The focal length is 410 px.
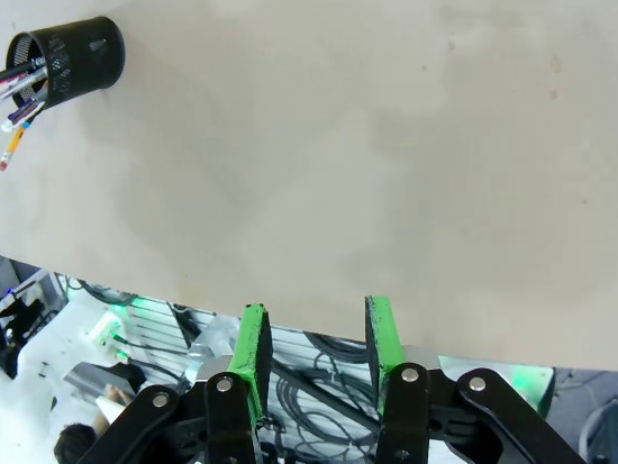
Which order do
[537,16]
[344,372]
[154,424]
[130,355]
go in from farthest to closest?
[130,355]
[344,372]
[537,16]
[154,424]

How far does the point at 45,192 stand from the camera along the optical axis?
51.2 cm

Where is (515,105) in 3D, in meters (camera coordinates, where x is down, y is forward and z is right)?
(-0.092, 0.259, 0.149)

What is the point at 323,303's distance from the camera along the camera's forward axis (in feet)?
1.36

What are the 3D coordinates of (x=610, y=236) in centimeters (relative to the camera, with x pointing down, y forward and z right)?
(0.3, 27.3, 25.0)

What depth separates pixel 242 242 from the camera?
16.27 inches

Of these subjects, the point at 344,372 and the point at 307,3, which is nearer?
the point at 307,3

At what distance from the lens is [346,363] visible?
2.116ft

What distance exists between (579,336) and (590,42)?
0.879ft

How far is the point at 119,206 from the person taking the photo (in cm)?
46.0

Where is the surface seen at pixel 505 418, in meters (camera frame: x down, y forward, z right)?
(0.046, 0.085, 0.048)

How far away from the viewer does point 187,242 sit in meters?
0.44

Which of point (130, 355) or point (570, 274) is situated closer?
point (570, 274)

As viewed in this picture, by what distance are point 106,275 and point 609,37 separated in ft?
2.11

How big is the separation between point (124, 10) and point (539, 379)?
72.5cm

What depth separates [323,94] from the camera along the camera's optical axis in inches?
12.21

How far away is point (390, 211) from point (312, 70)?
13.3cm

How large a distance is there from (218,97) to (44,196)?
36.5 cm

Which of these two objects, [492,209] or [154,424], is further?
[492,209]

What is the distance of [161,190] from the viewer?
42.1cm

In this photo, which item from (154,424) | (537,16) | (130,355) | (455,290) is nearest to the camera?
(154,424)

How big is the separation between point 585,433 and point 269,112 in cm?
184.6

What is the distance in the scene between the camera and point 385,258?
36.3cm
